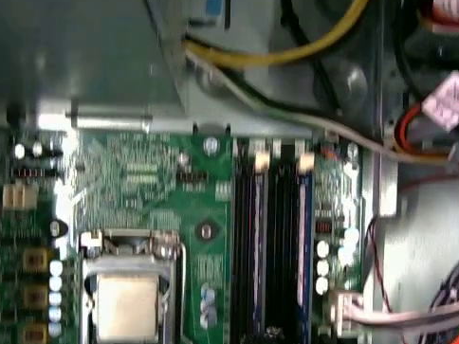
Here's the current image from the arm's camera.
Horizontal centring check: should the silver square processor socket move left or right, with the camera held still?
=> Right
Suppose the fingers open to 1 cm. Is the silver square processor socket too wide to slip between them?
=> Yes
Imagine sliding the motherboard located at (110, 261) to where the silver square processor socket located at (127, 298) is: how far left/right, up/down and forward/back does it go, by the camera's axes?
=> 0.8 cm right, 1.8 cm down, 0.0 cm forward
